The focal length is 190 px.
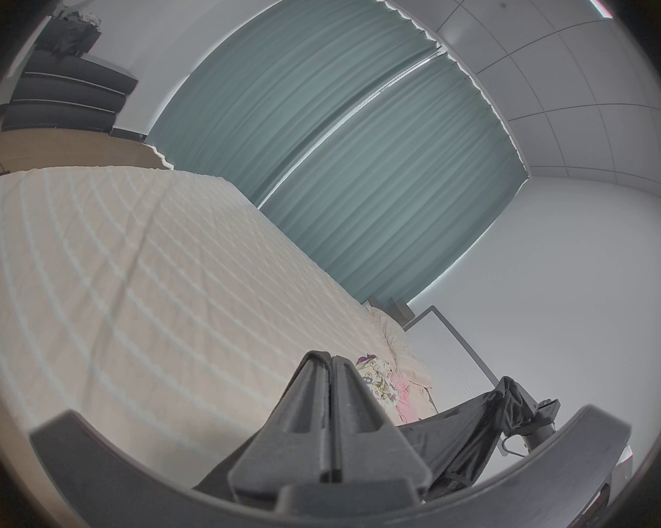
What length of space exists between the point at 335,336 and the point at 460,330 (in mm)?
1110

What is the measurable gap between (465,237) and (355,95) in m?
1.77

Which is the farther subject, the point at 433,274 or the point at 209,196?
the point at 433,274

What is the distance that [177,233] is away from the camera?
0.47 meters

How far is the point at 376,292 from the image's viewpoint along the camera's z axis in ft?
6.39

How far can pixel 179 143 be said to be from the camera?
1327mm

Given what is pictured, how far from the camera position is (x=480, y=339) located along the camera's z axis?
106.4 centimetres

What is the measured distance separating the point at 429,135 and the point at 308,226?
56.45 inches

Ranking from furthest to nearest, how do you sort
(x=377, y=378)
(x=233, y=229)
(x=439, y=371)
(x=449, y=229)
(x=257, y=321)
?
1. (x=449, y=229)
2. (x=439, y=371)
3. (x=233, y=229)
4. (x=377, y=378)
5. (x=257, y=321)

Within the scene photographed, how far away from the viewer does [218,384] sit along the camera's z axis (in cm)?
29.4

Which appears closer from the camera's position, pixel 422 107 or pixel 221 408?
pixel 221 408

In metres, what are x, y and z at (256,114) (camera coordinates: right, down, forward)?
(-0.651, -1.325, 1.307)

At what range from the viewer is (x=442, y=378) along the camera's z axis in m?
1.07

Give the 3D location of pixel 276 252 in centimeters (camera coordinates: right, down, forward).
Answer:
(-29.2, -6.3, 99.9)

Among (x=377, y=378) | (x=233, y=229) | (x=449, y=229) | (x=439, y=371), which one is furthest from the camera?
(x=449, y=229)

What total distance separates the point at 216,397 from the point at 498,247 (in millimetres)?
2223

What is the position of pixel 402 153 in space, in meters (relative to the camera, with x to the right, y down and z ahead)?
(0.643, -0.991, 1.467)

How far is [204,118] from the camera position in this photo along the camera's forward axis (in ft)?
4.17

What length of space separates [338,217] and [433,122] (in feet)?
4.32

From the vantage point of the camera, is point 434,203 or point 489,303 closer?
point 489,303

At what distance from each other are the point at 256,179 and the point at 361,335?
4.938 feet

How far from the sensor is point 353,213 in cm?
164.7

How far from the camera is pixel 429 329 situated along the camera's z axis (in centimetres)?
146.8
